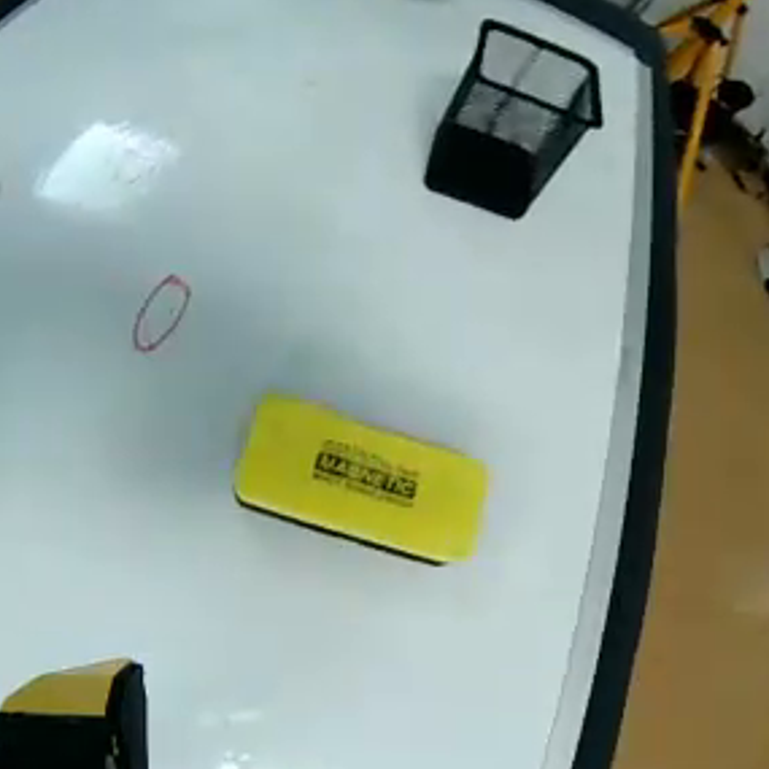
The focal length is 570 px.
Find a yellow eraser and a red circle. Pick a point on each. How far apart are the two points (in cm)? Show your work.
Yellow eraser: pixel (317, 468), depth ≈ 23.7 cm
Red circle: pixel (147, 346), depth ≈ 24.9 cm
Gap in the image plane ≈ 11.1 cm
Depth gap = 24.9 - 23.7 = 1.2 cm
Distance = √(gap in the image plane² + depth gap²) = √(11.1² + 1.2²) = 11.2 cm
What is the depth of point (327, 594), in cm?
24.5
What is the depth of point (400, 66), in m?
0.38
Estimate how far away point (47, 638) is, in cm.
19.0
